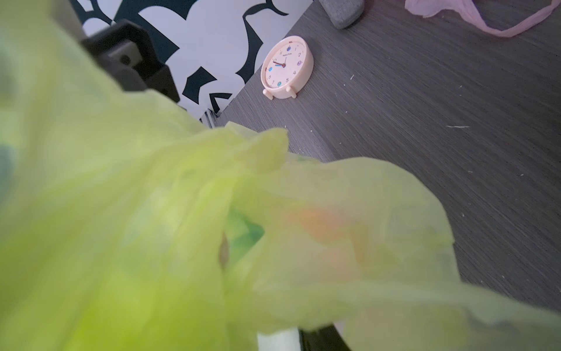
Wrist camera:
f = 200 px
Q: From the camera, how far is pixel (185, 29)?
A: Somewhere near 473mm.
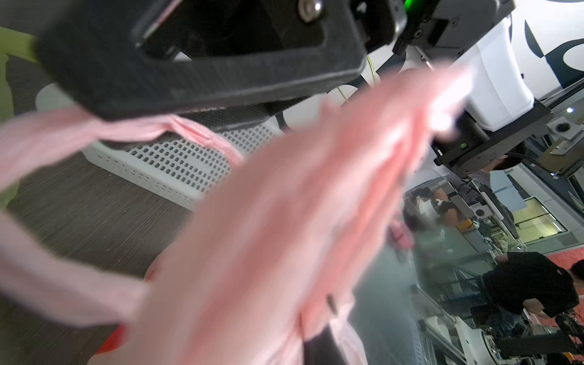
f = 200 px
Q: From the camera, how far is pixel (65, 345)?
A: Somewhere near 215mm.
